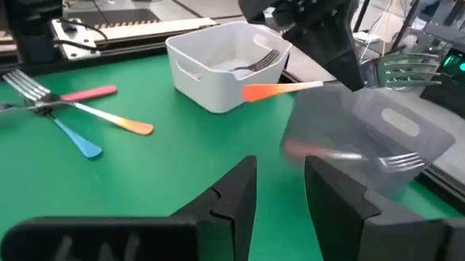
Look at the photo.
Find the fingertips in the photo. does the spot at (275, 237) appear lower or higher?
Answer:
lower
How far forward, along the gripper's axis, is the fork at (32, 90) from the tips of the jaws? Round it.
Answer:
25 centimeters
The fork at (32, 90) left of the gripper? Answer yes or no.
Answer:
yes
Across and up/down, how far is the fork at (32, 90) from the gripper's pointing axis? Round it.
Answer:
left: 33 centimeters, down: 3 centimeters
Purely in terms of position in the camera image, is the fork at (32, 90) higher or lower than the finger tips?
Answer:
higher
